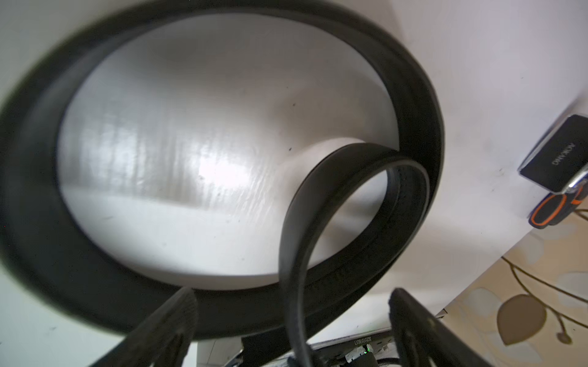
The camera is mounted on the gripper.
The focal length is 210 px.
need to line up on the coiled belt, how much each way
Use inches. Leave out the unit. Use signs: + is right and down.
(-4, -1)

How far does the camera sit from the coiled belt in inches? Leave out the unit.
4

